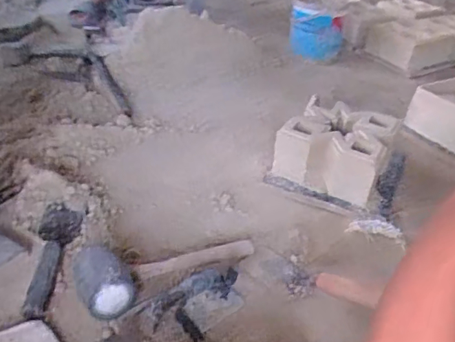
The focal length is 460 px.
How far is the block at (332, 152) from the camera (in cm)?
96.5
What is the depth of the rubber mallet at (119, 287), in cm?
70.7
